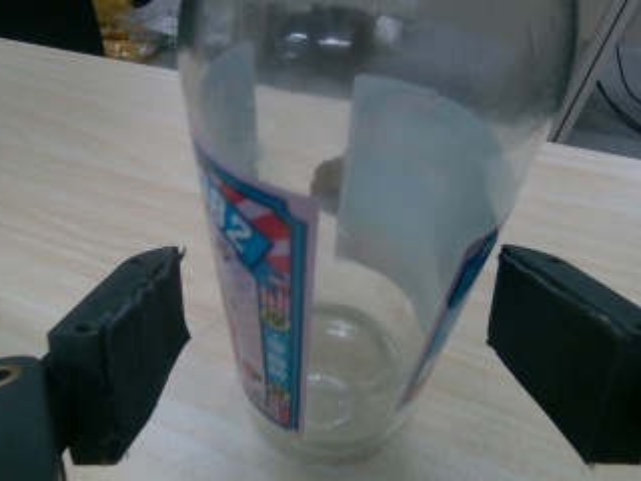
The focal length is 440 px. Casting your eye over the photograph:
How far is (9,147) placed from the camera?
9.70 inches

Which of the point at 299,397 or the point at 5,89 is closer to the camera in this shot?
the point at 299,397

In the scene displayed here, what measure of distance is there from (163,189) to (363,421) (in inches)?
6.33

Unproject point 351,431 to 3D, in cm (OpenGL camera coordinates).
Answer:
(0.9, -5.8, -13.1)

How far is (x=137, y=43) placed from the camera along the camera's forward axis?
1689mm

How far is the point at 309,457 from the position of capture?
0.14 metres

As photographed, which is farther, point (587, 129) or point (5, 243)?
point (587, 129)

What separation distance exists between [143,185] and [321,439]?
6.42 inches

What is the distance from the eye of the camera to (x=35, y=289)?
0.18 meters

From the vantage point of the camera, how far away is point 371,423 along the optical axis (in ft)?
0.43

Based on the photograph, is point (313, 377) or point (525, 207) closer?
point (313, 377)

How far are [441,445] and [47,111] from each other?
0.970 feet

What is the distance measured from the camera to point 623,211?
0.23 meters

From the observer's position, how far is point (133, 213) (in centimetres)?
21.5

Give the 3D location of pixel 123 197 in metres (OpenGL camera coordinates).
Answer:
(-0.103, 0.023, -0.223)

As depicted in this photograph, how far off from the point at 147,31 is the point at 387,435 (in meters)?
2.01

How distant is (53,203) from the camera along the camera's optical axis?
217 millimetres

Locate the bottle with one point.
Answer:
(355,201)
